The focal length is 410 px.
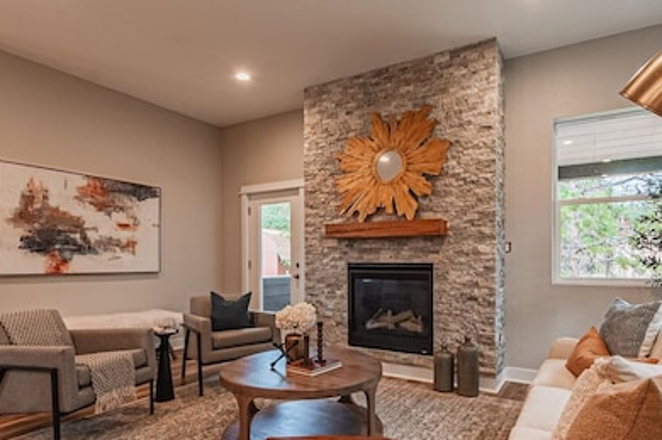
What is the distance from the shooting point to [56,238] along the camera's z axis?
4.34 m

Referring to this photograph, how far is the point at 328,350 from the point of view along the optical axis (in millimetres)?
2853

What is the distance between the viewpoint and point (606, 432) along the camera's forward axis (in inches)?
34.0

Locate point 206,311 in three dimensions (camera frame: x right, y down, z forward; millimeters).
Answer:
(-1205, 943, 4074)

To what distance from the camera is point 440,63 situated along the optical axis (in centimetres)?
392

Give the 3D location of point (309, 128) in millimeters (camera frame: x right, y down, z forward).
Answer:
(-196, -985, 4765)

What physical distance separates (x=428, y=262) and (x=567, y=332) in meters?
1.41

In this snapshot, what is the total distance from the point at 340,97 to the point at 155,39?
1766 mm

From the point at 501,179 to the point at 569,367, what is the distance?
6.38ft

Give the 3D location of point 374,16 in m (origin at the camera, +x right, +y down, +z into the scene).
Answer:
(0.38, -1.58, 3.42)

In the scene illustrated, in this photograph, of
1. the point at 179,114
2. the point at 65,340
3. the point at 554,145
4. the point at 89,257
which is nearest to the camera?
the point at 65,340

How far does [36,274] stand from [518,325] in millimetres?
4674

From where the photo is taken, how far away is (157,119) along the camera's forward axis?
5433 millimetres

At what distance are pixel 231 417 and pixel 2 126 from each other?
3.43 metres

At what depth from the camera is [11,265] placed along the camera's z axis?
4.01 meters

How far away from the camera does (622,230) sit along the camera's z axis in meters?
3.35

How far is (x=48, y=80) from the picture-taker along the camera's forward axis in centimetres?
451

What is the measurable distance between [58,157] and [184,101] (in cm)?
151

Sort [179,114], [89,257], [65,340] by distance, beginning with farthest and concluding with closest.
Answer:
[179,114] > [89,257] > [65,340]

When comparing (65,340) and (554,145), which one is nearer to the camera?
(65,340)

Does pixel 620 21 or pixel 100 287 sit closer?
pixel 620 21

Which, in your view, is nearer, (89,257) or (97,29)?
(97,29)

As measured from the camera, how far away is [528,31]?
3.52m
